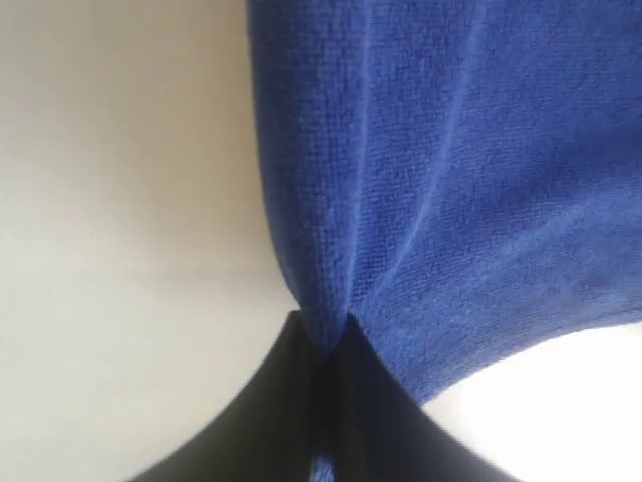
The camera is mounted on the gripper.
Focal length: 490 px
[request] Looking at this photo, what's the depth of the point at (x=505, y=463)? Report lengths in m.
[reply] about 0.204 m
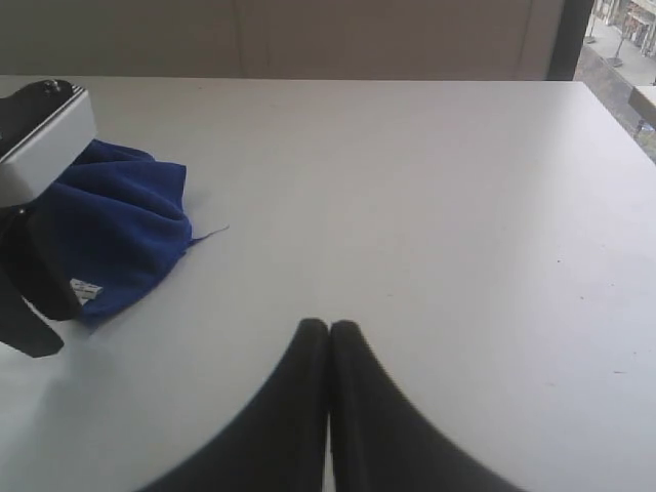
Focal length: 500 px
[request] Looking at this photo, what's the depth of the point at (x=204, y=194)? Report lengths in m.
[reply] about 0.478 m
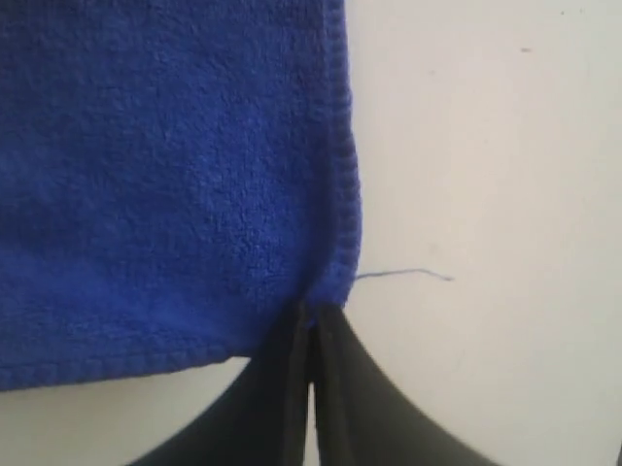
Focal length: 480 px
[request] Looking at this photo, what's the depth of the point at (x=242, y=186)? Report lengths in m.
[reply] about 0.149 m
